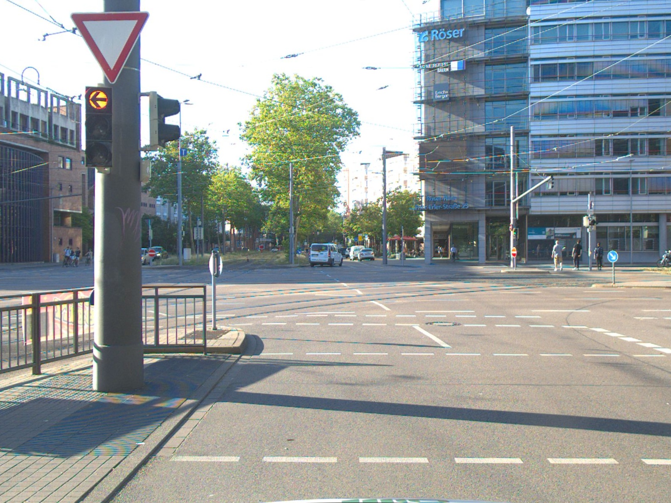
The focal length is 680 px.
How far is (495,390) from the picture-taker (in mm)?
7412

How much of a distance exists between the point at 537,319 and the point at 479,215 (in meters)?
48.7

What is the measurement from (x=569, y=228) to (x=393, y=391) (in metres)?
57.9

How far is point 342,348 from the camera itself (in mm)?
10718

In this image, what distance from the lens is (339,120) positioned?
66495 millimetres

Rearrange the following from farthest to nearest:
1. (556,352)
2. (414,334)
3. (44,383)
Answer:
1. (414,334)
2. (556,352)
3. (44,383)

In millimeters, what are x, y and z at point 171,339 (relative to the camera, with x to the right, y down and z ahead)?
(-2582, 1328, 10791)

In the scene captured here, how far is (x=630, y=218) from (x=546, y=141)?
9682mm

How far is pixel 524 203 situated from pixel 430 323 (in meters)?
50.7

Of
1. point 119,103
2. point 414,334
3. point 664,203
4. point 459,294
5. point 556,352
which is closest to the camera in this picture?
point 119,103

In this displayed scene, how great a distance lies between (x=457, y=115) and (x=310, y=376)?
2284 inches

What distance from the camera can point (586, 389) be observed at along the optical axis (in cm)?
755

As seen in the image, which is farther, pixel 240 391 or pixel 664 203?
pixel 664 203

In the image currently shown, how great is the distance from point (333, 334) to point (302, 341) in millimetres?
975

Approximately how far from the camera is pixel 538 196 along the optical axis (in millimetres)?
59817

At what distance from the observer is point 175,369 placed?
8.68 metres

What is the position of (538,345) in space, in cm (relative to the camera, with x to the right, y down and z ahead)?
(335, 147, 1108)

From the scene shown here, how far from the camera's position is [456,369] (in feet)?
28.5

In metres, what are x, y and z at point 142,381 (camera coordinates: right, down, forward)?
(-2.13, 1.36, 7.55)

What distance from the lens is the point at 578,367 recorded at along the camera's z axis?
29.2 feet

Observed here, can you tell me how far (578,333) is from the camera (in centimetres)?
1264

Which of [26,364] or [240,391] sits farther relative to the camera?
[26,364]

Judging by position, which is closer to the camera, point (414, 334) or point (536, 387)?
point (536, 387)
